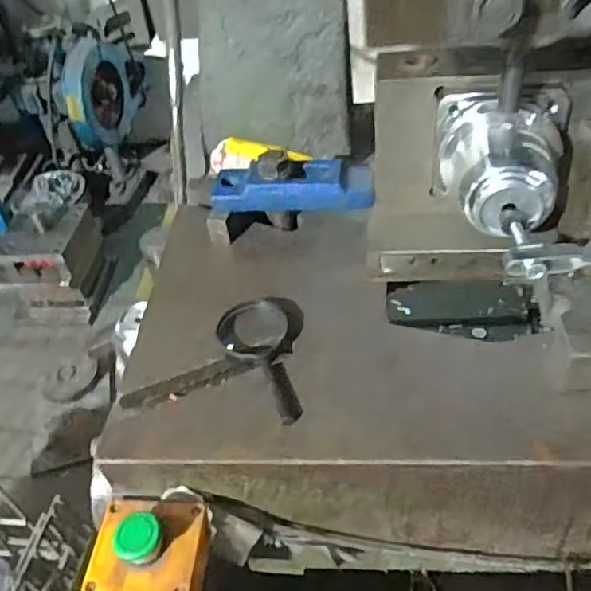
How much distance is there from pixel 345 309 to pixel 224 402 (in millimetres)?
139

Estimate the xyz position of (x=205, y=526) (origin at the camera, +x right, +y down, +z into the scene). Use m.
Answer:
(-0.068, 0.173, 0.452)

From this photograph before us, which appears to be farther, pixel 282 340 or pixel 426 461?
pixel 282 340

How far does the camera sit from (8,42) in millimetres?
1784

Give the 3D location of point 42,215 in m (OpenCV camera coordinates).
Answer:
(-0.647, -0.205, 1.545)

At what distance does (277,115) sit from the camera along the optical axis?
2.189 ft

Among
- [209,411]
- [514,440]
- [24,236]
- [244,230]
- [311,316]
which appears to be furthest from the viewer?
[24,236]

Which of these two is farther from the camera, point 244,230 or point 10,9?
point 10,9

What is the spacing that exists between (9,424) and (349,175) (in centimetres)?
119.2

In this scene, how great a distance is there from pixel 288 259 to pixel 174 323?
0.131 meters

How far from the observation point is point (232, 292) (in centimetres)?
56.0

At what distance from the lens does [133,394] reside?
1.639ft

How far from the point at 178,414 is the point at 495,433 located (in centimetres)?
24.1

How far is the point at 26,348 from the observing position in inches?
63.88

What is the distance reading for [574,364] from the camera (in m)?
0.436

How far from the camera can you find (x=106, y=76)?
165.3cm

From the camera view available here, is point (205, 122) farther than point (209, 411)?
Yes

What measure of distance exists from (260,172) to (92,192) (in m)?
1.406

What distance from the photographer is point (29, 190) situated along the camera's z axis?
186.2 centimetres

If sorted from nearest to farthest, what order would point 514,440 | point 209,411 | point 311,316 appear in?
point 514,440 < point 209,411 < point 311,316

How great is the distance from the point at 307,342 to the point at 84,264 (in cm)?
122.9

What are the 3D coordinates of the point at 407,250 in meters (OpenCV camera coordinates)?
(0.100, -0.040, 0.540)

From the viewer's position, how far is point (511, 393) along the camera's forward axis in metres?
0.447
